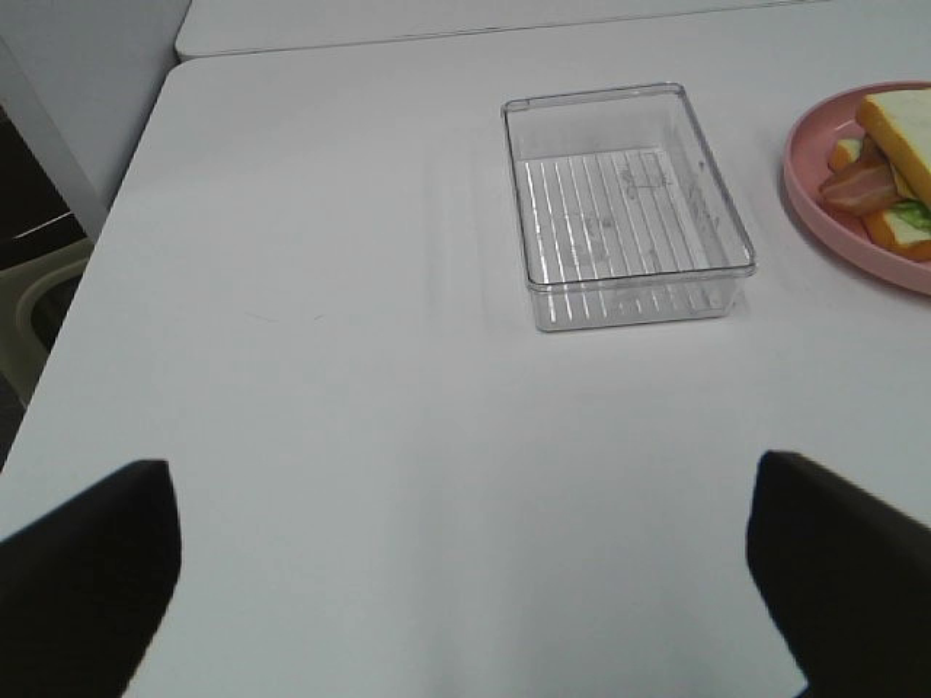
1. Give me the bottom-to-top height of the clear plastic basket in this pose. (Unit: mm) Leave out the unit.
46
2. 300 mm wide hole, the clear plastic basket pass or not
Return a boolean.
true
